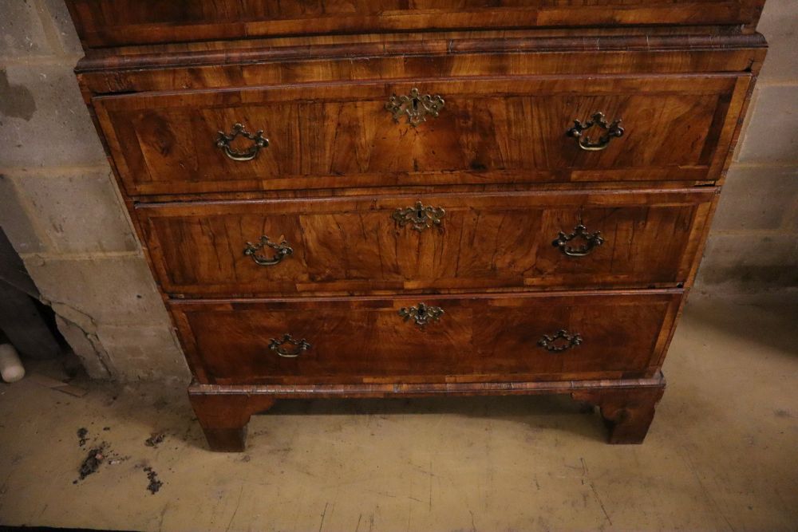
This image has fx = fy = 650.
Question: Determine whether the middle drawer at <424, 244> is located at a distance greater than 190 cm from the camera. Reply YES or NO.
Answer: NO

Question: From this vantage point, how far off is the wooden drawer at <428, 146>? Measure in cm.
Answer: 101.5 cm

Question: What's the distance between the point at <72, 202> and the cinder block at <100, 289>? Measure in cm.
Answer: 21.9 cm

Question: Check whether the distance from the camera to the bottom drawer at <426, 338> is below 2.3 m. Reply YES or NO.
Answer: YES

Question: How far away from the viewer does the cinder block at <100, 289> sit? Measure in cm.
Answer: 147.9 cm

